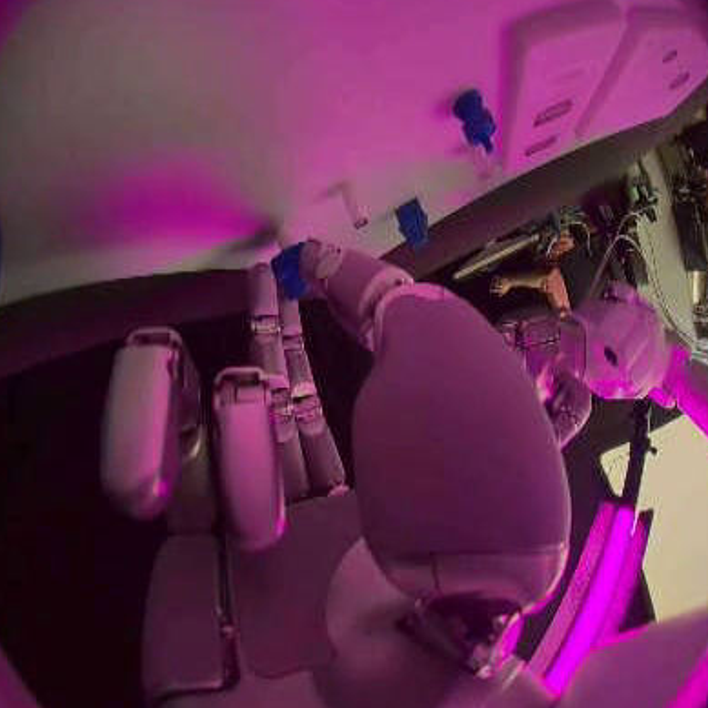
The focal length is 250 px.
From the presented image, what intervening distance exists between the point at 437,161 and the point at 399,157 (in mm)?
30

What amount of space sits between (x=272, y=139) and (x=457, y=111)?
0.076 metres

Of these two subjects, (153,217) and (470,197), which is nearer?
(153,217)

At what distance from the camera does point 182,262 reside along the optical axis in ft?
0.335

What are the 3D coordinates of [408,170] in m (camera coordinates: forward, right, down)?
(0.117, 0.030, -0.080)

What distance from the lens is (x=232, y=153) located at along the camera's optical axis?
0.063 meters

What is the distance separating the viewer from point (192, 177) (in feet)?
0.203

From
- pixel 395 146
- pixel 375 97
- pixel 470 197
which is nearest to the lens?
pixel 375 97

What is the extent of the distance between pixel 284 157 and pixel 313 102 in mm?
22

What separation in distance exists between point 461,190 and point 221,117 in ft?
0.579

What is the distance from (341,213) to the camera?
13.6 centimetres

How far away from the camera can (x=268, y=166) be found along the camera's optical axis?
76 mm

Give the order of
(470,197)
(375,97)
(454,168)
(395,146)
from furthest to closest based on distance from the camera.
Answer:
(470,197) → (454,168) → (395,146) → (375,97)

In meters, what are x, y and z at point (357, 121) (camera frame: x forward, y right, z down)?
(0.073, 0.002, -0.067)

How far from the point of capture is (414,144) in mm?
97

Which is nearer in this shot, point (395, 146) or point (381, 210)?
point (395, 146)

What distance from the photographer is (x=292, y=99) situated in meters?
0.055

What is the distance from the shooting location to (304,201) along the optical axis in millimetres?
109

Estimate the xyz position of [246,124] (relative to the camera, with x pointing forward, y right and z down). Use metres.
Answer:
(0.056, -0.031, -0.054)

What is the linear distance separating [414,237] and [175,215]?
142 mm

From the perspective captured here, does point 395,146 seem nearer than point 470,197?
Yes

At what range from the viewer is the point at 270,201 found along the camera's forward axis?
0.096m

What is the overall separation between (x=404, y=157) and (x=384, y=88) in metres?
0.047
